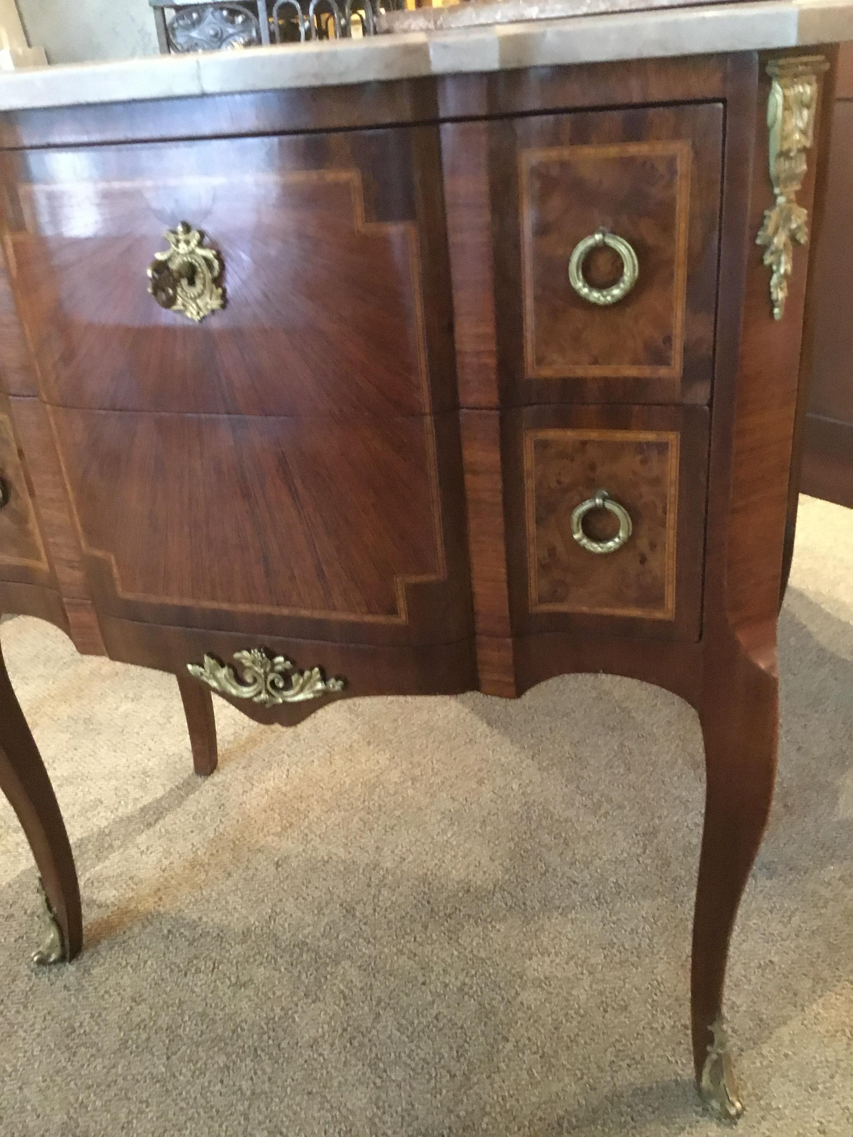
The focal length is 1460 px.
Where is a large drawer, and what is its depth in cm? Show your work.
Location: (271, 521)
Edges: (69, 497), (465, 551)
Size in the image = √((465 − 69)² + (551 − 497)²) = 400 px
Real size ≈ 32.3 cm
Depth = focal length × real size / size in the image = 1460 × 32.3 / 400 = 117.9 cm
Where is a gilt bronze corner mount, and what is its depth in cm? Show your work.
Location: (787, 165)
Edges: (776, 317), (798, 56)
Size in the image = √((798 − 776)² + (317 − 56)²) = 262 px
Real size ≈ 17.8 cm
Depth = focal length × real size / size in the image = 1460 × 17.8 / 262 = 99.2 cm
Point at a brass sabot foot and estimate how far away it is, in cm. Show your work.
Location: (720, 1076)
Edges: (714, 1019), (724, 1120)
Size in the image = √((724 − 714)² + (1120 − 1019)²) = 101 px
Real size ≈ 9.2 cm
Depth = focal length × real size / size in the image = 1460 × 9.2 / 101 = 133.0 cm
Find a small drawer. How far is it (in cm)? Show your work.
Location: (563, 263)
Edges: (559, 401), (613, 110)
Size in the image = √((613 − 559)² + (401 − 110)²) = 296 px
Real size ≈ 21.2 cm
Depth = focal length × real size / size in the image = 1460 × 21.2 / 296 = 104.6 cm
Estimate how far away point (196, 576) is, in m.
1.224
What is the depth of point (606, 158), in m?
1.015
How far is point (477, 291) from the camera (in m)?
1.074
